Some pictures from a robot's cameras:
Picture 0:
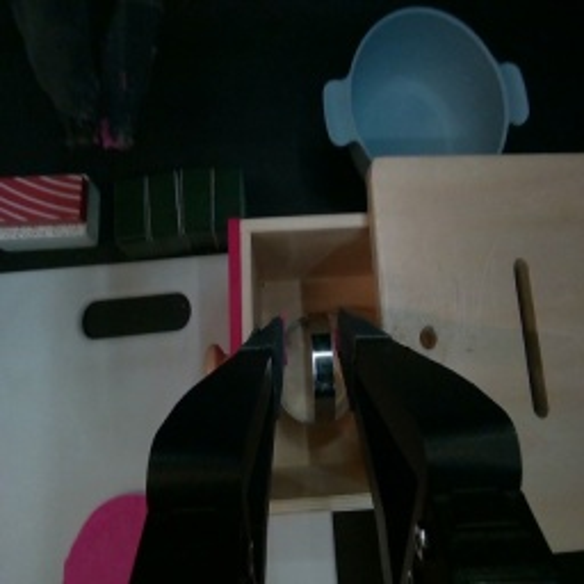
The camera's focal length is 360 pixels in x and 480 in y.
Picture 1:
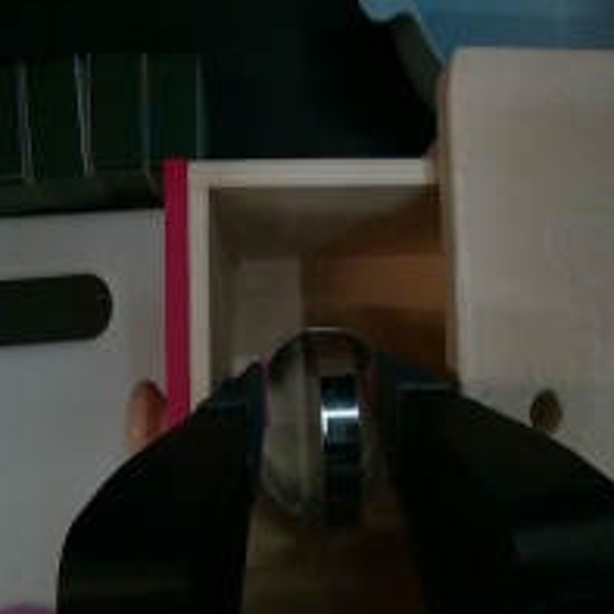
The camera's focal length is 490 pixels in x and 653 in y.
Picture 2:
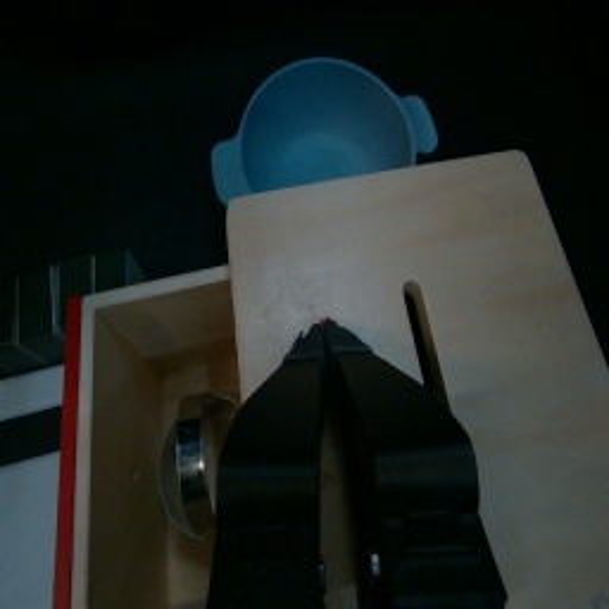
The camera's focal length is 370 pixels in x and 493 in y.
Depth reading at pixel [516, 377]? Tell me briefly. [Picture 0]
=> 6.9 inches from the camera.
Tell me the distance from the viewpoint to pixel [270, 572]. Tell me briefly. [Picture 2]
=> Somewhere near 2.6 inches.
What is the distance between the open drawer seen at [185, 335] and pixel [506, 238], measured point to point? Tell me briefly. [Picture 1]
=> It comes to 3.3 inches.
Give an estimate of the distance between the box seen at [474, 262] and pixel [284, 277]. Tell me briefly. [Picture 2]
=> Estimated: 3.1 inches.
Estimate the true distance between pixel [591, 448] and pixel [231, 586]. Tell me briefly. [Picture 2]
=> That's roughly 5.4 inches.
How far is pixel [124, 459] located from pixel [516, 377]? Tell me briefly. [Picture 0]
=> I get 10.2 inches.
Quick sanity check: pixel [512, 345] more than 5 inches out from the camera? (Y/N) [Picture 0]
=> Y
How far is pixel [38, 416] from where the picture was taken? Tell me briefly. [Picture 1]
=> Around 8.3 inches.
